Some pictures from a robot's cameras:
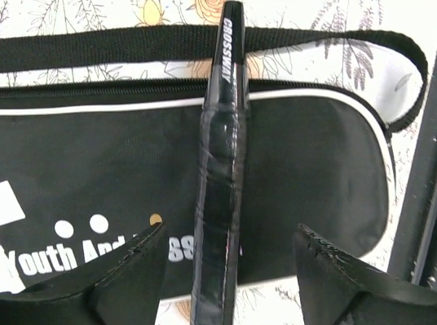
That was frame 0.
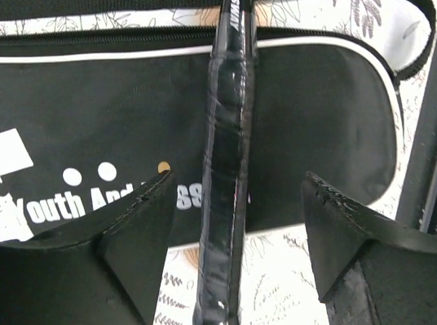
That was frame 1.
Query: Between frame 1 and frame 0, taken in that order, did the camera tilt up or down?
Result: up
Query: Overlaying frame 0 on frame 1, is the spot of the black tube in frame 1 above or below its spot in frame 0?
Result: above
